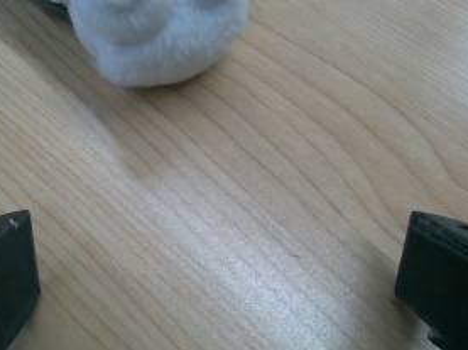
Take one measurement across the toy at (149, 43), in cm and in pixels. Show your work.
Actual size ≈ 4.3 cm
Edge pixels: (81, 43), (228, 43)
Size in the image = 228 − 81 = 147 px
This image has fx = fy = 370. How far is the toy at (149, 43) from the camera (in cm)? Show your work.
Depth = focal length × actual size / size in the image = 370 × 4.3 / 147 = 10.8 cm
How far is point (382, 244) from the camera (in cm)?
10.3
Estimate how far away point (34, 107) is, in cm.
12.6
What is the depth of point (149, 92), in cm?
12.9
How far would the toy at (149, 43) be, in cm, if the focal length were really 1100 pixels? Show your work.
Depth = focal length × actual size / size in the image = 1100 × 4.3 / 147 = 32.2 cm
